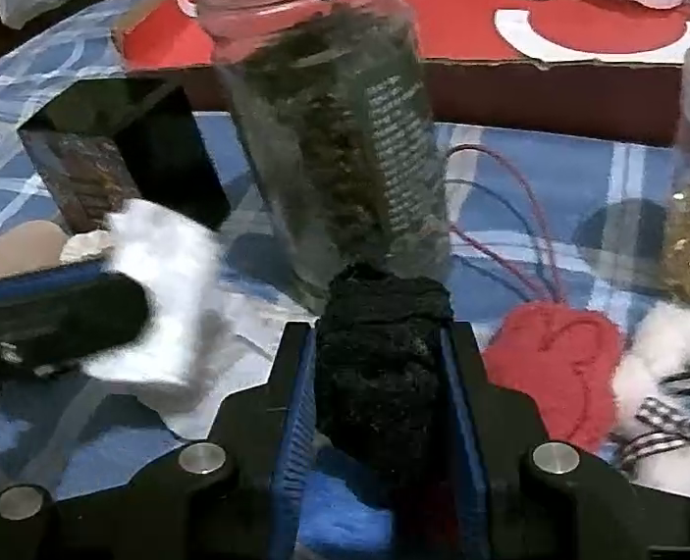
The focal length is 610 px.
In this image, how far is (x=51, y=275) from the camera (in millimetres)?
148

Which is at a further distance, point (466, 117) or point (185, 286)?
point (466, 117)

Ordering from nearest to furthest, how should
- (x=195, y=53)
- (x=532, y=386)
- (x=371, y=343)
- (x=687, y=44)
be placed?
(x=371, y=343), (x=532, y=386), (x=687, y=44), (x=195, y=53)

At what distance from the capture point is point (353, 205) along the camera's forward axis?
0.548 feet

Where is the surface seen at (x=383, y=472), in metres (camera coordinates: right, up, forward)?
(0.007, -0.038, 0.117)

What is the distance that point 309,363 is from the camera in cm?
11.0

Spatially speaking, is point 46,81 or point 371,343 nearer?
point 371,343

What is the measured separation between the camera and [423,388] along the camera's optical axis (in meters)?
0.108

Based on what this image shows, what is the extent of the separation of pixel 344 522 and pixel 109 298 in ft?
0.255

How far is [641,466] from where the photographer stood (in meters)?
0.133

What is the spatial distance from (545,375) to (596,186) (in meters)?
0.107

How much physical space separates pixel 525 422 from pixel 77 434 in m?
0.155

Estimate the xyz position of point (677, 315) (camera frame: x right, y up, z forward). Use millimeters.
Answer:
(96, -13, 157)

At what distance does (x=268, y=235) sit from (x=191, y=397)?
3.30 inches

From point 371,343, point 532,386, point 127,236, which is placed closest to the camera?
point 371,343

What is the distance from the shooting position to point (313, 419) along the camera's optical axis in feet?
0.367

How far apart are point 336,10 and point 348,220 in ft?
0.197

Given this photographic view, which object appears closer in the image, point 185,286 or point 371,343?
point 371,343

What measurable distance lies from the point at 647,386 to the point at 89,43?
0.526 m

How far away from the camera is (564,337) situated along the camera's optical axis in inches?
5.72

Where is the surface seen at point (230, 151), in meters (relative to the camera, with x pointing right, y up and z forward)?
(-0.056, 0.062, 0.287)

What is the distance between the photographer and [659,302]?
6.59 inches

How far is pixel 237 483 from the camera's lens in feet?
0.266
